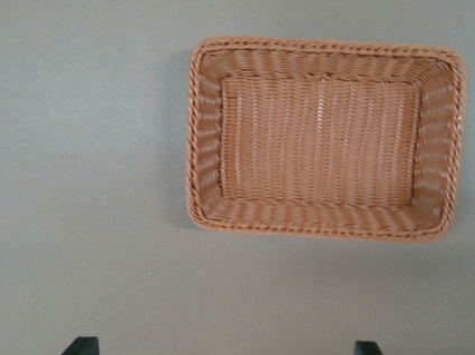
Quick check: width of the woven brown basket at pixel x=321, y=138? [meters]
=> I'd estimate 0.244 m.
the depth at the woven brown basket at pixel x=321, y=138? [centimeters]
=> Roughly 60.4 cm from the viewpoint.
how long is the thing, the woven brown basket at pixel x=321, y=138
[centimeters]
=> It comes to about 34.2 cm.
